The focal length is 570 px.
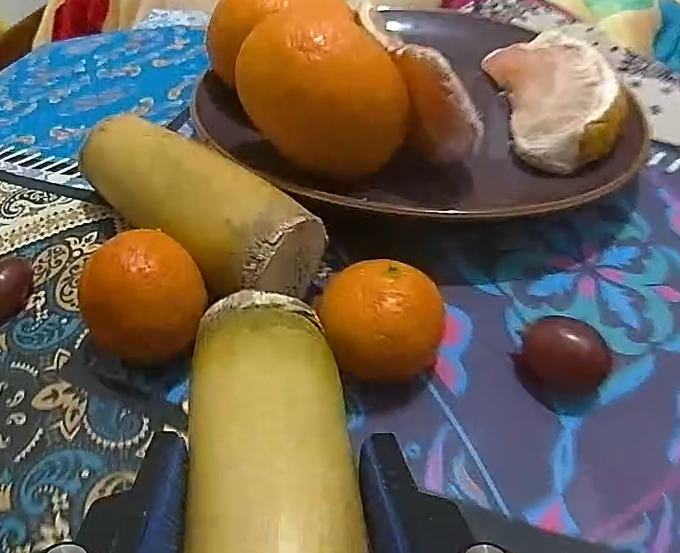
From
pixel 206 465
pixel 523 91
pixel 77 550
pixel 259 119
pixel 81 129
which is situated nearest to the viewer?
pixel 77 550

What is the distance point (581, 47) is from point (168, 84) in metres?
0.210

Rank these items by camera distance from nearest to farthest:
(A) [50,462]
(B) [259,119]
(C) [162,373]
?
(A) [50,462]
(C) [162,373]
(B) [259,119]

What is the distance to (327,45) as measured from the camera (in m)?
0.168

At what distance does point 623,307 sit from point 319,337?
0.104m

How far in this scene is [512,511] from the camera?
0.409 feet

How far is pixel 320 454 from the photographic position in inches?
4.07

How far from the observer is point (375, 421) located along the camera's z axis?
0.143 meters

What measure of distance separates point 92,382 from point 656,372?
167 millimetres

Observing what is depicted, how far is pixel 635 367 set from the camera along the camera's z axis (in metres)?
0.155

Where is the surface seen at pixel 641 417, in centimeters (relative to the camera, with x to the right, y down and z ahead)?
(8.6, 3.8, 14.2)

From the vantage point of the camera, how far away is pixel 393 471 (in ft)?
0.336

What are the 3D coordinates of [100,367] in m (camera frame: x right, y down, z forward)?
(-0.070, 0.026, 0.156)

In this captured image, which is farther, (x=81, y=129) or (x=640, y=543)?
(x=81, y=129)

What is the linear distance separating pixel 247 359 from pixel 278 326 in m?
0.012

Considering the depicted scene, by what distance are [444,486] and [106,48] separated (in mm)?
335

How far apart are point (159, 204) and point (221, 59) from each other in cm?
9.5

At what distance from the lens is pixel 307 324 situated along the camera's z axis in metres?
0.135

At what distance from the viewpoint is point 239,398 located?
0.112 metres

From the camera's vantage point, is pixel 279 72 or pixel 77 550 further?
pixel 279 72

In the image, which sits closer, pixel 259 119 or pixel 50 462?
pixel 50 462

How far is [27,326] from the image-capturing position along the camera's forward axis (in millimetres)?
168

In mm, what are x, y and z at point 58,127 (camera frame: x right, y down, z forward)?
(-143, -80, 266)
